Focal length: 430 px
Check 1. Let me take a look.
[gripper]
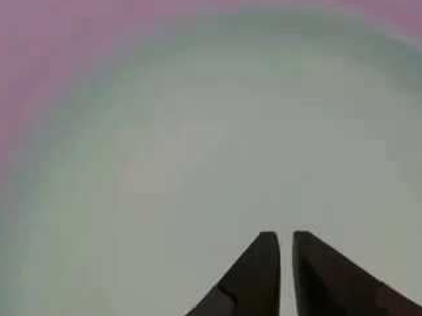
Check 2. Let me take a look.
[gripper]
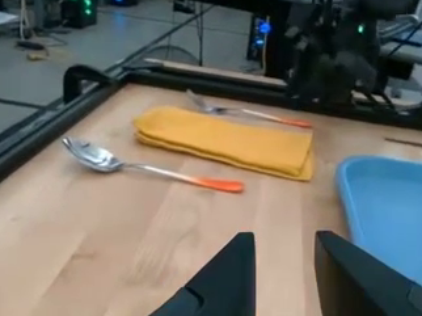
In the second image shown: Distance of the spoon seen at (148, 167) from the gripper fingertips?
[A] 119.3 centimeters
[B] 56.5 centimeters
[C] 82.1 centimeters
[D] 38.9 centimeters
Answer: [D] 38.9 centimeters
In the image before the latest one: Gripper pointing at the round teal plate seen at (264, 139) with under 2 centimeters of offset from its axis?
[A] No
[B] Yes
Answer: [B] Yes
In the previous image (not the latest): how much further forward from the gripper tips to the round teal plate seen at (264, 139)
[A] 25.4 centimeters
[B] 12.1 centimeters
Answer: [B] 12.1 centimeters
